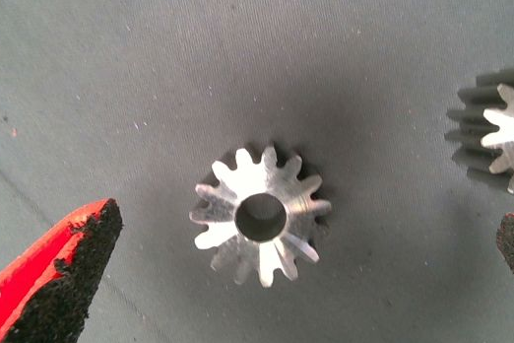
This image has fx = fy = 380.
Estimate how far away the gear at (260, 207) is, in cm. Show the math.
True span ≈ 4.5 cm
Endpoints: (243, 282), (274, 150)
Span in the image = √((274 − 243)² + (282 − 150)²) = 136 px
Distance = focal length × true span / span in the image = 380 × 4.5 / 136 = 12.6 cm
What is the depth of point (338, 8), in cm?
13.4
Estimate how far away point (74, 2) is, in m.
0.134
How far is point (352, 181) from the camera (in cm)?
13.7
